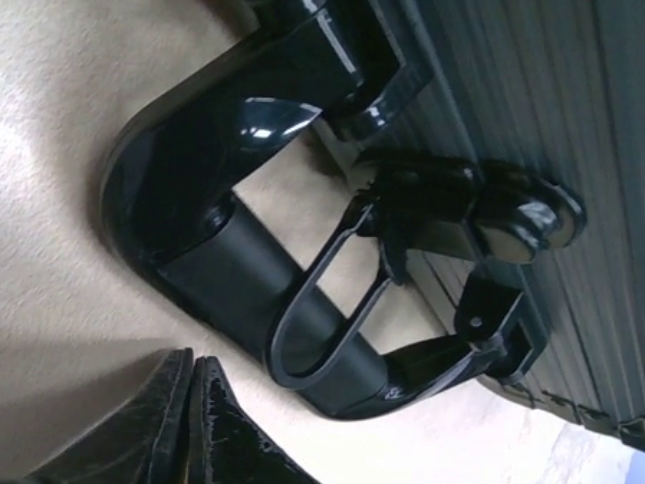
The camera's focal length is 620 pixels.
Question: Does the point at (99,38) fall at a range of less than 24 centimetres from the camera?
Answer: yes

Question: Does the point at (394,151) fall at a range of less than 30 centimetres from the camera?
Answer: yes

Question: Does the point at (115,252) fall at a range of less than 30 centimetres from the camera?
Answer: yes

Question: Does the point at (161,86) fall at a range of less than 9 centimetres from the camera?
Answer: no

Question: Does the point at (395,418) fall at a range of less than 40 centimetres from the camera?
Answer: yes

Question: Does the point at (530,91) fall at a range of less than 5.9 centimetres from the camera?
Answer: no

